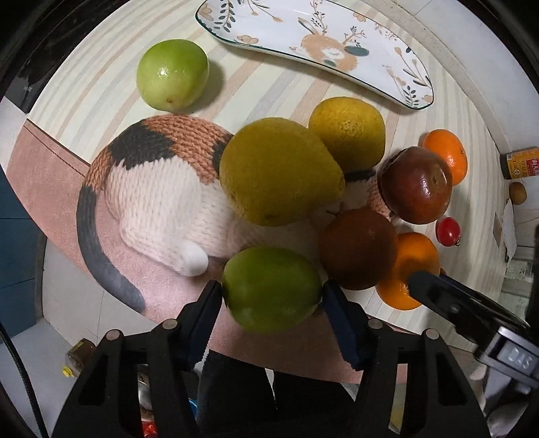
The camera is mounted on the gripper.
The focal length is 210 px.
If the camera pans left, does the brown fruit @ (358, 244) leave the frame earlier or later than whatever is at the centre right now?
earlier

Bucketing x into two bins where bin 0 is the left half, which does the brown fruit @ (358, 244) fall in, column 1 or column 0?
column 1

